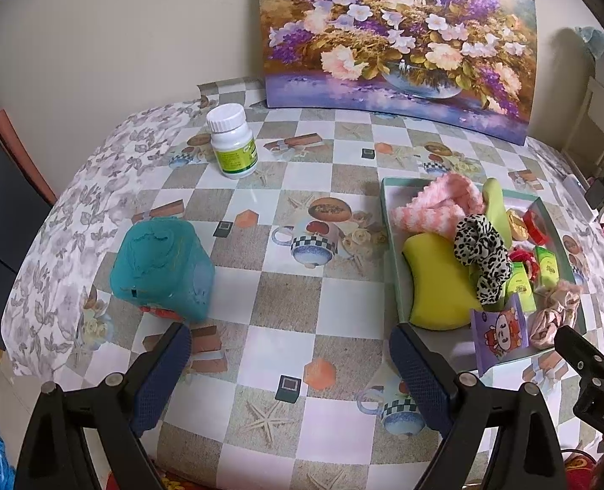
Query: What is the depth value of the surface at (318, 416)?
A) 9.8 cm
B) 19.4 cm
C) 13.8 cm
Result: B
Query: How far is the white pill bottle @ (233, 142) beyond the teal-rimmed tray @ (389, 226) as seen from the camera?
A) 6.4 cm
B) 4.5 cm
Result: B
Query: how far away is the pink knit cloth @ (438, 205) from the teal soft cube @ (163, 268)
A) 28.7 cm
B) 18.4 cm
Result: A
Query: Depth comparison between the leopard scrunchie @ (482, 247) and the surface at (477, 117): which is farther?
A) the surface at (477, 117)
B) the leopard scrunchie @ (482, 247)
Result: A
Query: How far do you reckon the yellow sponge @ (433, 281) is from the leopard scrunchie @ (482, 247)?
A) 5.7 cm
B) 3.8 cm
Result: A
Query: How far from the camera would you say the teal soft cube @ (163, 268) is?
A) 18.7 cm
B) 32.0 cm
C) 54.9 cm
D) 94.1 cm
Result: A
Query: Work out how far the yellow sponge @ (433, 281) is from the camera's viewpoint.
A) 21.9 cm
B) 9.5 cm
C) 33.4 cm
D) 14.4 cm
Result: A
